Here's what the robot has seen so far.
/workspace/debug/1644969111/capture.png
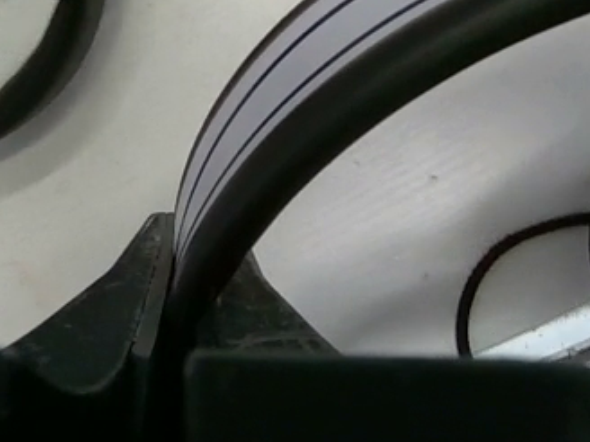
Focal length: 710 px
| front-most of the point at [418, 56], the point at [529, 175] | the point at [418, 56] |
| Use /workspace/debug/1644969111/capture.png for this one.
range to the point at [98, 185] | 27 centimetres |
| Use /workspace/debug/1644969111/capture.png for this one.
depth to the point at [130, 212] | 27 centimetres |
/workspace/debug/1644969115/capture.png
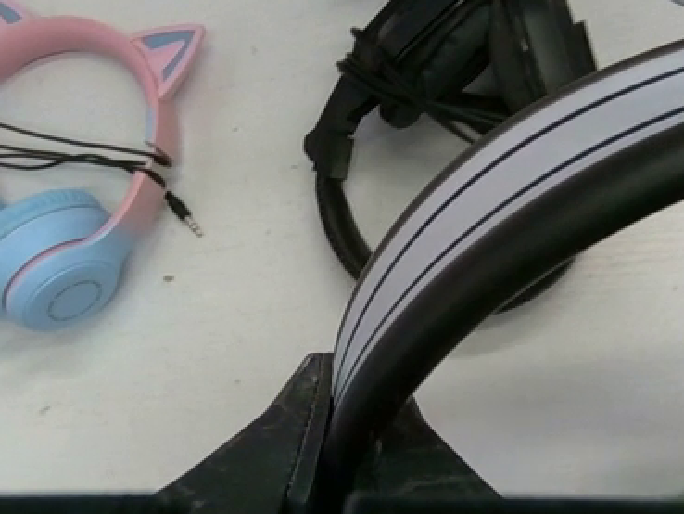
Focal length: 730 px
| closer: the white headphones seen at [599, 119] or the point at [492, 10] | the white headphones seen at [599, 119] |
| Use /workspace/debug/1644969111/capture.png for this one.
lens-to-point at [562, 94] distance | 26 centimetres |
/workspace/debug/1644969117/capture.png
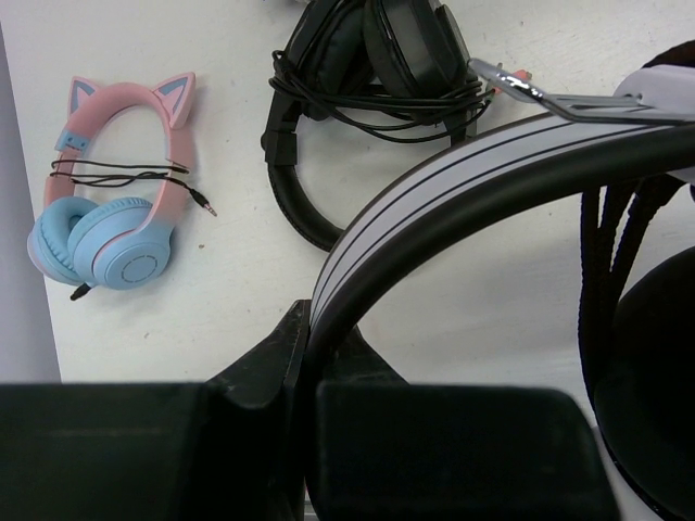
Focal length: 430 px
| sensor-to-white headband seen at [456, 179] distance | 8 centimetres |
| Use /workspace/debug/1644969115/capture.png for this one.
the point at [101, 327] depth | 47 centimetres |
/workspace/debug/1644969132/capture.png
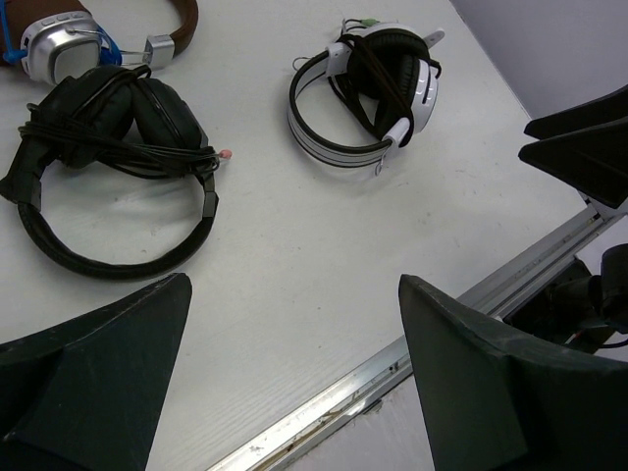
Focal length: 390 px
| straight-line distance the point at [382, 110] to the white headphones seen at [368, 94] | 5 centimetres |
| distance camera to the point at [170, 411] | 31 centimetres |
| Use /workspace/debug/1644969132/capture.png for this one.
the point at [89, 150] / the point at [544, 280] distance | 55 centimetres |
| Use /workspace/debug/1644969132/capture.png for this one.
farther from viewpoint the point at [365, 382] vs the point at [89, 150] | the point at [365, 382] |
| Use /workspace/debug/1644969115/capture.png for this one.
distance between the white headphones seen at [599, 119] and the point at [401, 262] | 3 centimetres |
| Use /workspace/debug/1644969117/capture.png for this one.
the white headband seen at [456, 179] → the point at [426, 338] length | 25 centimetres |
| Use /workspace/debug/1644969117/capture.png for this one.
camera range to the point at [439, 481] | 3 centimetres |
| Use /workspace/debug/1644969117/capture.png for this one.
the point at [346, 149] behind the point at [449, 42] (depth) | 9 centimetres |
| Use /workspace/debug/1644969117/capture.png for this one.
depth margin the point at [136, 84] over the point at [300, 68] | 12 centimetres |
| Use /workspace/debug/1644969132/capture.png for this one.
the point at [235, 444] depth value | 32 centimetres |
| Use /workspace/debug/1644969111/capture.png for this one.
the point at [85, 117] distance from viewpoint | 26 centimetres |
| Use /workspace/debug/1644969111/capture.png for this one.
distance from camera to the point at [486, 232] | 27 centimetres |
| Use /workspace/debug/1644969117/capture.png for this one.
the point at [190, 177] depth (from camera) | 41 centimetres |
